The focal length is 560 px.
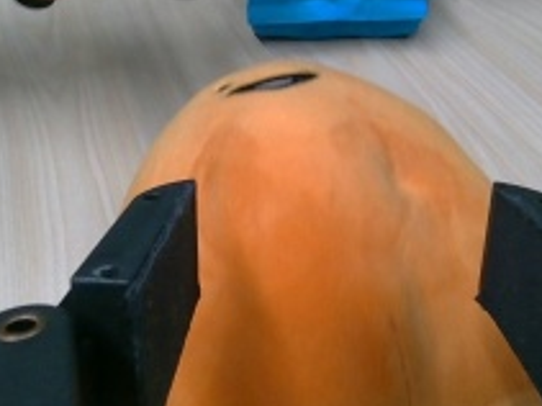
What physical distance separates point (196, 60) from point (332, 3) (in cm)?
9.2

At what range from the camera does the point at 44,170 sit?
293 millimetres

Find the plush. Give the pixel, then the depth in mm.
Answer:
[322, 168], 124 mm

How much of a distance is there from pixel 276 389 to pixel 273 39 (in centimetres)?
28.8

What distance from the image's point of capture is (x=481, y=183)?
152mm

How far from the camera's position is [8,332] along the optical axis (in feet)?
0.216

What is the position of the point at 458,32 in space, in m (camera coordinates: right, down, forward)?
(0.121, -0.110, 0.352)

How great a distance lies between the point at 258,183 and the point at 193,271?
0.033 metres

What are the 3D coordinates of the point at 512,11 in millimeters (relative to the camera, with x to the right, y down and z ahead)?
(162, -129, 364)

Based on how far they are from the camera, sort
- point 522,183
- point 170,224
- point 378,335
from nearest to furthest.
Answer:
1. point 170,224
2. point 378,335
3. point 522,183

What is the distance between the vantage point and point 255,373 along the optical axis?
113 mm

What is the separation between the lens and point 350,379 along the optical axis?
11.1 centimetres

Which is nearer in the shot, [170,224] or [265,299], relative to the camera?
[170,224]

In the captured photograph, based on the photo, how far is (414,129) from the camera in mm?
151

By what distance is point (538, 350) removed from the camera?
0.273 ft

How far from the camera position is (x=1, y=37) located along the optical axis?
1.286 ft

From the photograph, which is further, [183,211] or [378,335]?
[378,335]

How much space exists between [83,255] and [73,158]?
0.069 m
